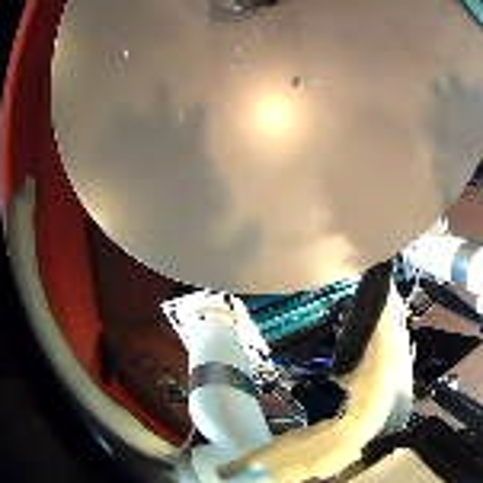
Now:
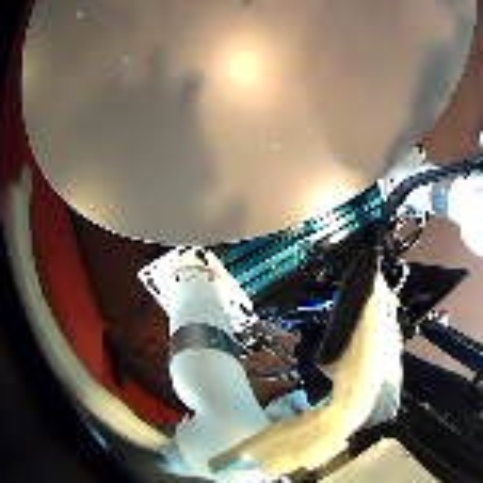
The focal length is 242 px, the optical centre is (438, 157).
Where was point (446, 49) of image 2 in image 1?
[469, 129]
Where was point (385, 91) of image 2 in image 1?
[412, 169]
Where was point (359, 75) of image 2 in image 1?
[390, 154]
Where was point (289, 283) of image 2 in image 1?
[306, 335]
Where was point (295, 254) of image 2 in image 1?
[316, 310]
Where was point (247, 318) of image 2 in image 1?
[264, 363]
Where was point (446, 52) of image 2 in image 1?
[469, 132]
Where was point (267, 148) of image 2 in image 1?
[303, 217]
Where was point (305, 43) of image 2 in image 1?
[344, 124]
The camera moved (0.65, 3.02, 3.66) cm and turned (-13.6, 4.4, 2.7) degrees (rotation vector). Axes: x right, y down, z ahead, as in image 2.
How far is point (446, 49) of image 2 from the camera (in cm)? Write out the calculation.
Same point in image 1: (469, 129)
Lens distortion: too large to triangulate
Depth by eye ~ 45.7 cm
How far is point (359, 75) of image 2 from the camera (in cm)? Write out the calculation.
Same point in image 1: (390, 154)
Lens distortion: too large to triangulate
Depth by eye ~ 33.5 cm
